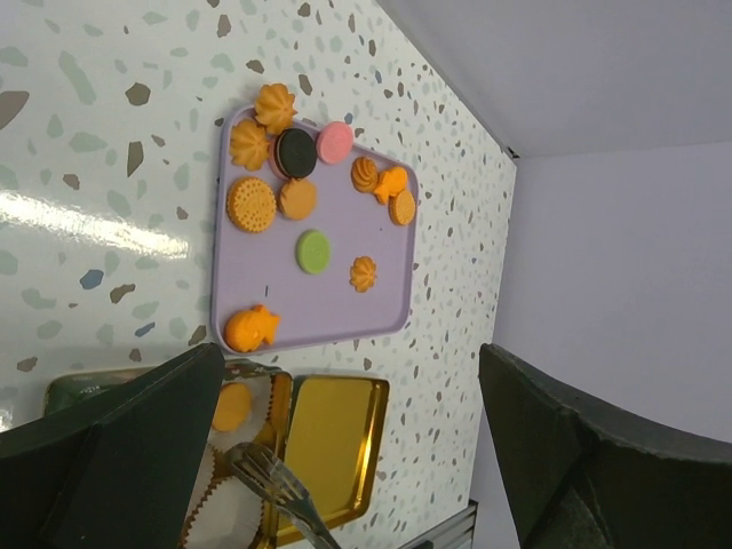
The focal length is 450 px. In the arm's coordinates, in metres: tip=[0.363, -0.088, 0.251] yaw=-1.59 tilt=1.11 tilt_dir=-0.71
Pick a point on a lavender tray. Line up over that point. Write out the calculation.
Lavender tray: pixel (332, 303)
Where the gripper would land: (69, 295)
Gap right in the picture ≈ 0.257 m
Gap up in the picture ≈ -0.033 m
Picture right, in the arm's axes = (cos(yaw), sin(yaw)) = (cos(-1.59), sin(-1.59)) = (-0.019, -1.000)
Picture up, in the arm's axes = (-sin(yaw), cos(yaw)) = (1.000, -0.019)
Move = gap right · picture right + gap up · picture up = 0.257 · (-0.019, -1.000) + (-0.033) · (1.000, -0.019) = (-0.038, -0.256) m
Target = tip + move = (0.363, -0.088) + (-0.038, -0.256) = (0.325, -0.344) m
Distance to move = √((-0.038)² + (-0.256)²) = 0.259 m
Lined up before moving (within 0.02 m)? 0.259 ≥ 0.02, so no
